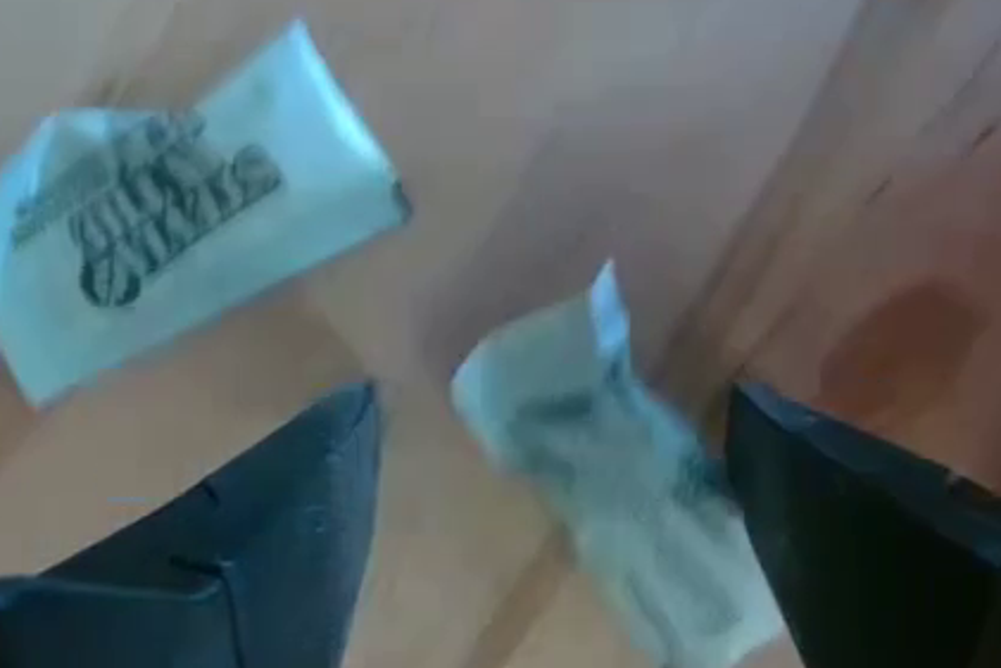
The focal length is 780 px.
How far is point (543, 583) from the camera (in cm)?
11.1
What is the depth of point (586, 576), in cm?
11.1
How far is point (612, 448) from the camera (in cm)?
10.5
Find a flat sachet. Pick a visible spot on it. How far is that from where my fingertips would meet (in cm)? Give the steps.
Where the fingertips would meet: at (563, 412), depth ≈ 10.9 cm
Flat sachet: at (155, 208), depth ≈ 10.0 cm
Ahead = object depth − fingertip depth = 10.0 − 10.9 = -0.9 cm
Right of the fingertips ≈ -5.4 cm
Down from the fingertips ≈ -2.8 cm
Total distance = √(ahead² + right² + down²) = √((-0.9)² + (-5.4)² + (-2.8)²) = 6.1 cm
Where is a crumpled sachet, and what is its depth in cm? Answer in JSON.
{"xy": [612, 471], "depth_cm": 10.6}
